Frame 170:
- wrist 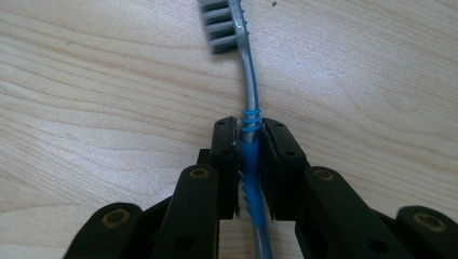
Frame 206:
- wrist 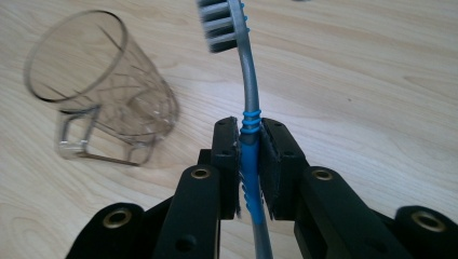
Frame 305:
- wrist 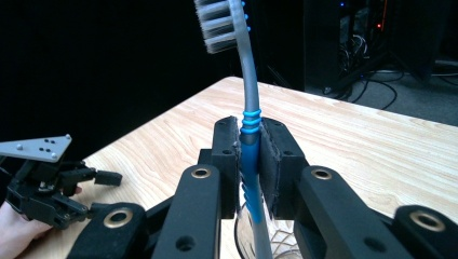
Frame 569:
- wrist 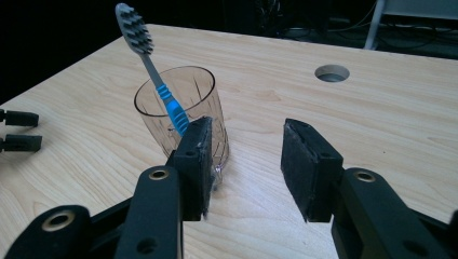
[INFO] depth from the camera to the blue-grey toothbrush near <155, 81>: 0.166 m
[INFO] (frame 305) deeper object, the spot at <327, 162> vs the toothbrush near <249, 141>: the spot at <327, 162>
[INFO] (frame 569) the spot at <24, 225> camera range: 0.261 m
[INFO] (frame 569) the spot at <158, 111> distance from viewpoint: 0.248 m
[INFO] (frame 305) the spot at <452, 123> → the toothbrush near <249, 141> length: 1.589 m
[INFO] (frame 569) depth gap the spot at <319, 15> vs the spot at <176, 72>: 1.320 m
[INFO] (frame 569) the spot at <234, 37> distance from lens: 0.510 m
